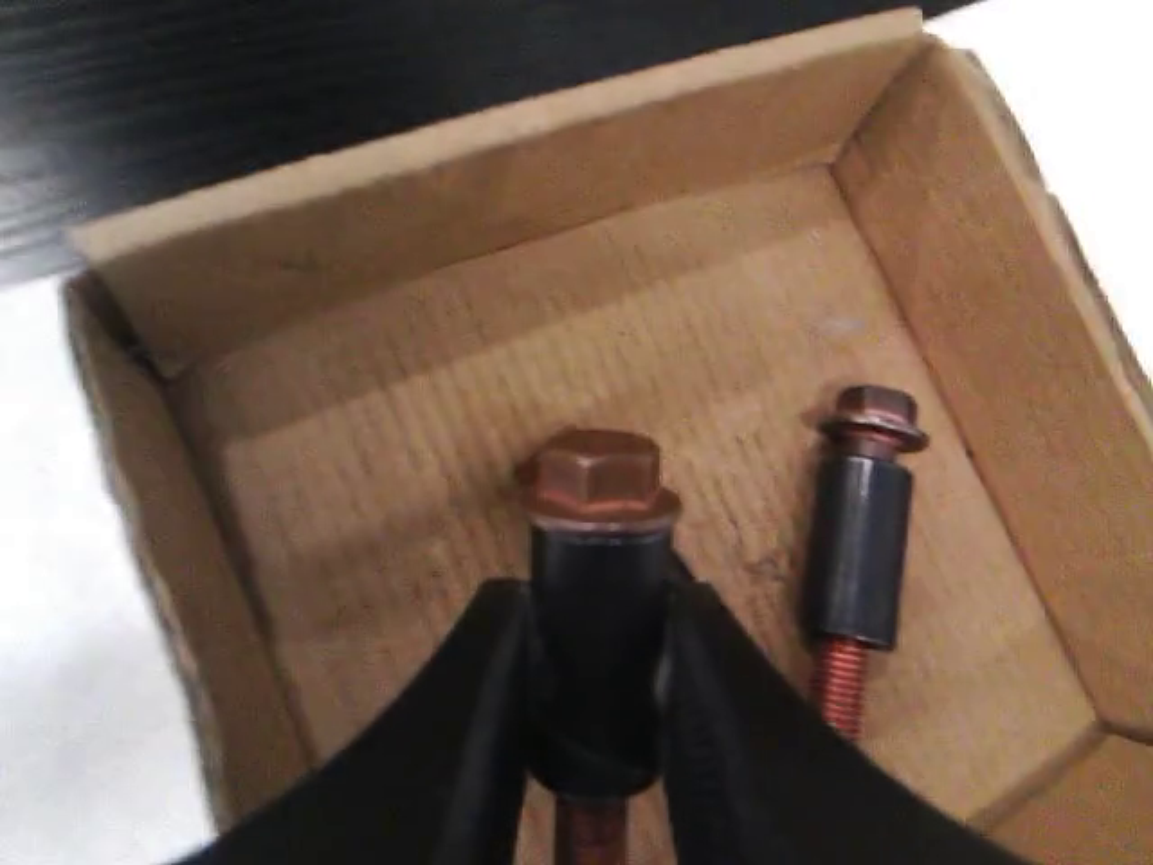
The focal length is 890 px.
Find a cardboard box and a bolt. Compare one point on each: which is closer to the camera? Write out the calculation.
Cardboard box: pixel (326, 346), depth ~ 16.3 cm
Bolt: pixel (599, 476), depth ~ 10.5 cm
Comparison: 10.5 < 16.3
Closer to the camera: bolt
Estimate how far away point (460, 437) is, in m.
0.166
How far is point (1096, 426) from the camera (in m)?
0.168
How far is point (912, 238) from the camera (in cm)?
18.9
